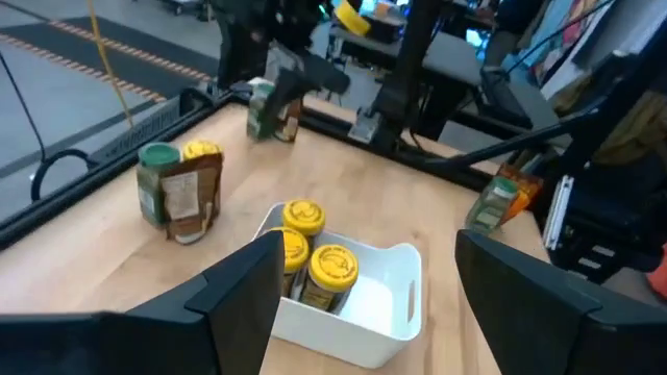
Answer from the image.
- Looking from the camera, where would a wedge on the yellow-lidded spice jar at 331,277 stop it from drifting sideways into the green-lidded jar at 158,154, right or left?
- left
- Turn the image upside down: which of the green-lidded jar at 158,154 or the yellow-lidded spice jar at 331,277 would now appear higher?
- the yellow-lidded spice jar
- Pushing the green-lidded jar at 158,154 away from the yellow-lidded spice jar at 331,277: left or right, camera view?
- left
